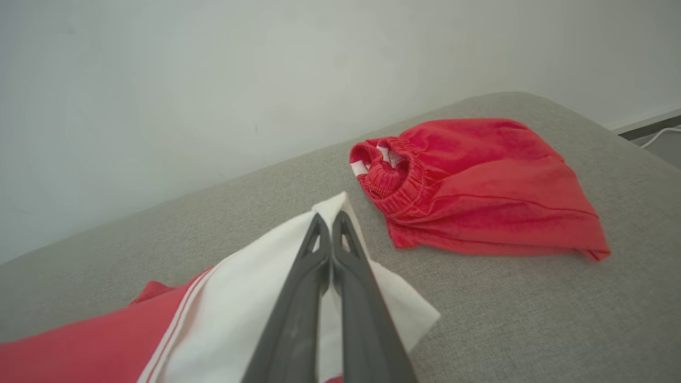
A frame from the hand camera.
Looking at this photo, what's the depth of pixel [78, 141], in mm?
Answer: roughly 459 millimeters
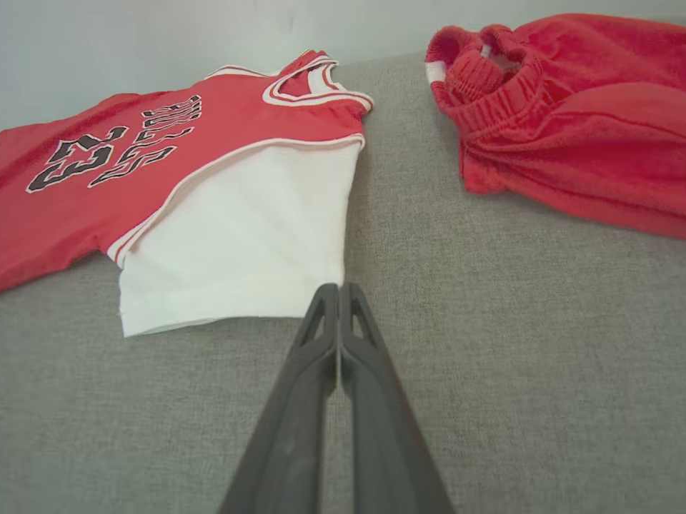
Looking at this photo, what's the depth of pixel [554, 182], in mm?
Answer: roughly 162 millimeters
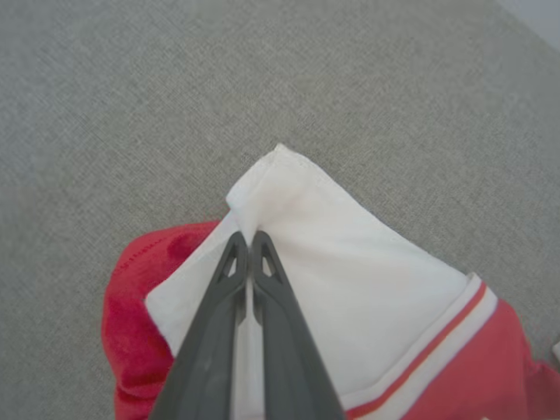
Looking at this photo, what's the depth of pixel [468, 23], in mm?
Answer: roughly 201 millimeters
